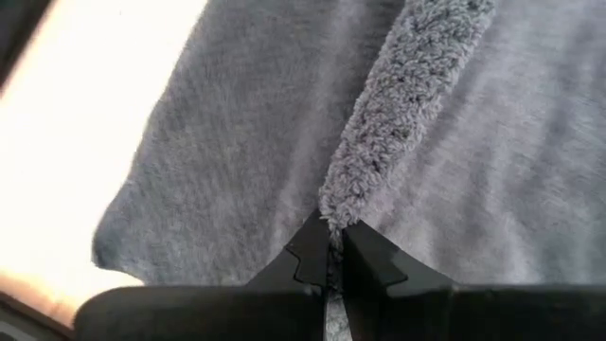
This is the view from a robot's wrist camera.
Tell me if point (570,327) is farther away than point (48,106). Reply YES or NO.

NO

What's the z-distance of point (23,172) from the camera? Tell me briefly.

Relative to the camera, point (23,172) sits at a depth of 219 millimeters.

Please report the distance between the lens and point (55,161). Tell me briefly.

The z-distance from the camera to point (55,161) is 219 millimeters.

